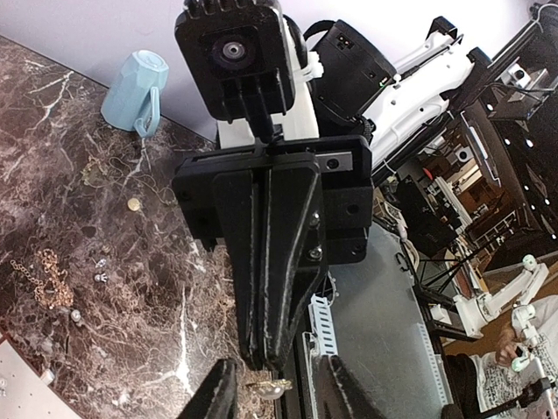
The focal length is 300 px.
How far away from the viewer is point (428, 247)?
3.393 m

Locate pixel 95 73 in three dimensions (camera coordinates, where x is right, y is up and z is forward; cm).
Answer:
(-36.3, 27.2, 47.8)

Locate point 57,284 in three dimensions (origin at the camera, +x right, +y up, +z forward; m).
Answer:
(-0.207, -0.070, 0.222)

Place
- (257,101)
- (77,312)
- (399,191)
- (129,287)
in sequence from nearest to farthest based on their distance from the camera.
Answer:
(257,101) → (77,312) → (129,287) → (399,191)

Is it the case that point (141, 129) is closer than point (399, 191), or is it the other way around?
point (141, 129)

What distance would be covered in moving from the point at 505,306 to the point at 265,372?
0.920 metres

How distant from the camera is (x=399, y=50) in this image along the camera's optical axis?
520 mm

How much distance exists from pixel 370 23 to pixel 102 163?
51.9 cm

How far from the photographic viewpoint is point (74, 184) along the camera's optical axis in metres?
0.299

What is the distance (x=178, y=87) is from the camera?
0.514 meters

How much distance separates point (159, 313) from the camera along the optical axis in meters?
0.283

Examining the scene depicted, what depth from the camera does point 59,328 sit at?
20.1 cm

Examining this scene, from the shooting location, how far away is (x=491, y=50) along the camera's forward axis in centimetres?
51.3

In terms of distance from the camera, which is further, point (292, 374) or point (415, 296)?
point (415, 296)

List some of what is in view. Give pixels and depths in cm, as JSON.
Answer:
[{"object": "bench", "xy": [165, 297], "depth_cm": 29.9}]

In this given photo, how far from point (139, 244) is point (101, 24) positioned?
437mm

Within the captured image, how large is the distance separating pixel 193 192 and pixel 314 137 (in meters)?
0.068

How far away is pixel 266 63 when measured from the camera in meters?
0.096
